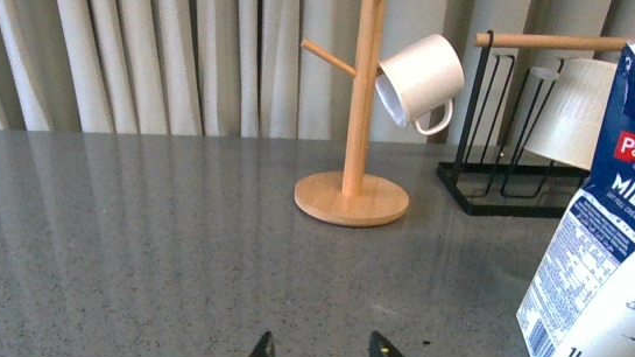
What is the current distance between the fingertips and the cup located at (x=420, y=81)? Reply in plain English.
The cup located at (x=420, y=81) sits 0.400 meters from the gripper's fingertips.

